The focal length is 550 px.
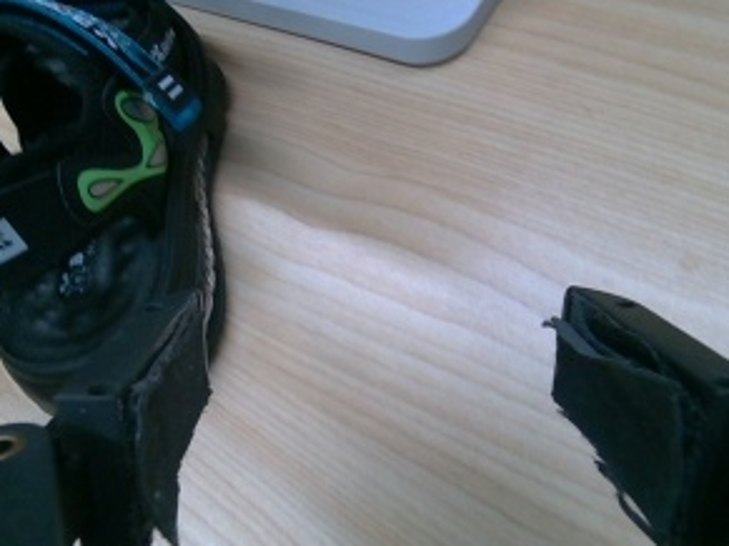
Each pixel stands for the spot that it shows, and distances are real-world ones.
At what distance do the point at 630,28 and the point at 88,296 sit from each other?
223 mm

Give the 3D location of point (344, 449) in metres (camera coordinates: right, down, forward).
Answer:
(-0.006, 0.053, 0.160)

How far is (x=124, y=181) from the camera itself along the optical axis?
0.149 m

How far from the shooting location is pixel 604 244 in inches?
7.10

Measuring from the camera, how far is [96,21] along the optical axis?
6.05 inches

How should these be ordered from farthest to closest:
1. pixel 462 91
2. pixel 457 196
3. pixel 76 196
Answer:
pixel 462 91 > pixel 457 196 > pixel 76 196

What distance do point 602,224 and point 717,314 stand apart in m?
0.042

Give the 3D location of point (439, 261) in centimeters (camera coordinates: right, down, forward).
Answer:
(2.5, -0.4, 18.5)

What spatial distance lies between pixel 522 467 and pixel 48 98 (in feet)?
0.649

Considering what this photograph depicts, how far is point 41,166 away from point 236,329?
7.9 centimetres

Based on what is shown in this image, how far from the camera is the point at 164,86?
0.163m

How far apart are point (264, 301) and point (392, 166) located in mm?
69

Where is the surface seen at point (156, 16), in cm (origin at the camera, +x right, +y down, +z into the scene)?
(-7.4, -9.2, 19.1)

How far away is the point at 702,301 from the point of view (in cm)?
16.8

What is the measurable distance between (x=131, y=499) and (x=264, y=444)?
101mm

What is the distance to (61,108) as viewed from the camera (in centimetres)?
18.9

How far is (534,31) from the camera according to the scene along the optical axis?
227 mm

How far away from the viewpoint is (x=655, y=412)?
0.247ft

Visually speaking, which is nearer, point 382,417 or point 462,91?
point 382,417

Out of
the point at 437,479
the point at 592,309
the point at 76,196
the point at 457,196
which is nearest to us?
the point at 592,309

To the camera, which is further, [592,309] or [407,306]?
[407,306]

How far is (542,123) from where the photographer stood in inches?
8.08

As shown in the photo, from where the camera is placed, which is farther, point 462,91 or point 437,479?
point 462,91
